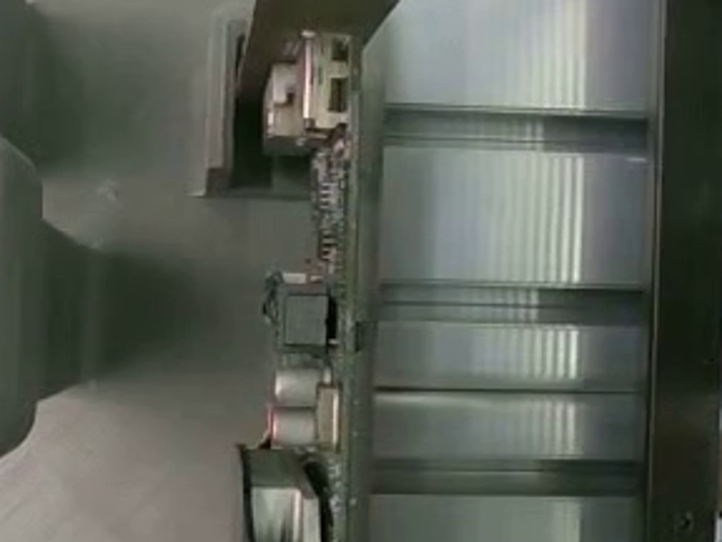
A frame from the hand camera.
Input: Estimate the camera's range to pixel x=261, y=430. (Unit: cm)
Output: about 21.7 centimetres
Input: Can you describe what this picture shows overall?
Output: A circuit board is seen edge-on, running down the middle of the picture with several components sticking out to its left. To the right are shiny metal bars with dark grooves between them and a dark strip along the edge. The left side is a plain grey surface with a blurry rounded shape at the edge.
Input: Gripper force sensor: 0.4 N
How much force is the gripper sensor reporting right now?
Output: The gripper force sensor reports 0.4 N.
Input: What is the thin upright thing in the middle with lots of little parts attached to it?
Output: A circuit board
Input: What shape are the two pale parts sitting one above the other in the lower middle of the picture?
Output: They look like short cylinders with rounded sides.
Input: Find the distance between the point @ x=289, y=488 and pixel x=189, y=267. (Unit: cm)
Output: about 9.7 centimetres
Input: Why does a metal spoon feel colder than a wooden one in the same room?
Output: Metal conducts heat away from your hand faster than wood does, so it feels colder.
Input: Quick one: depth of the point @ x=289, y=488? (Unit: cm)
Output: about 12.8 centimetres
